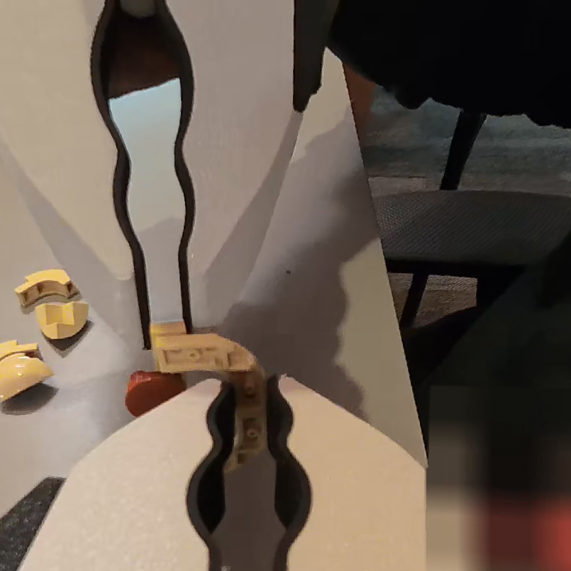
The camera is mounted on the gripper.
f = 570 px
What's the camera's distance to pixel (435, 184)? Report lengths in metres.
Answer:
Around 1.892m.
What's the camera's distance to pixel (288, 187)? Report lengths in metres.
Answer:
Around 0.332m.
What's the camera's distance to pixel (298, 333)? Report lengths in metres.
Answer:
Around 0.247m.
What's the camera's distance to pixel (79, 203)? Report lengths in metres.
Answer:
Around 0.124m.
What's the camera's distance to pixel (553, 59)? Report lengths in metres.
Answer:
Around 0.329m.
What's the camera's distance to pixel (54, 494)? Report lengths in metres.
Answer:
Around 0.083m.
